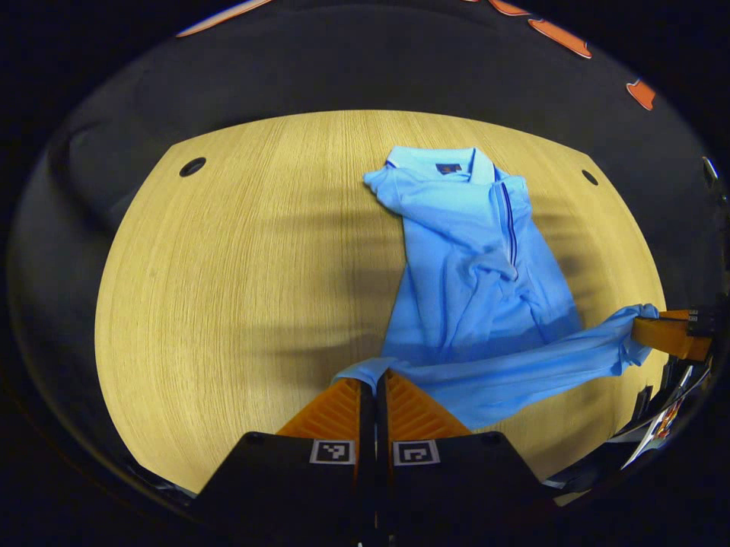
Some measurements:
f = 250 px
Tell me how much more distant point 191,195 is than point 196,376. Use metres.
0.102 m

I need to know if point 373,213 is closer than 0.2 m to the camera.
no

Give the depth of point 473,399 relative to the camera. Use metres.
0.163 m

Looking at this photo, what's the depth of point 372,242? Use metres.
0.265 m

